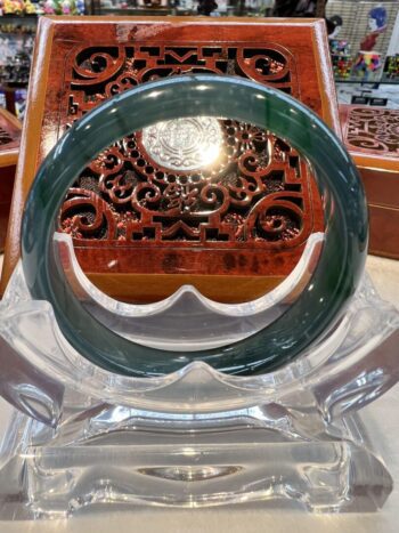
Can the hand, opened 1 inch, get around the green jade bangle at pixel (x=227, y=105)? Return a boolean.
False
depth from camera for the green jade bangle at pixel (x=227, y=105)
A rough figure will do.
Approximately 6 inches.
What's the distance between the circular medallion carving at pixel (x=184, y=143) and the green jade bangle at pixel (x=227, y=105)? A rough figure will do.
Approximately 3 inches.
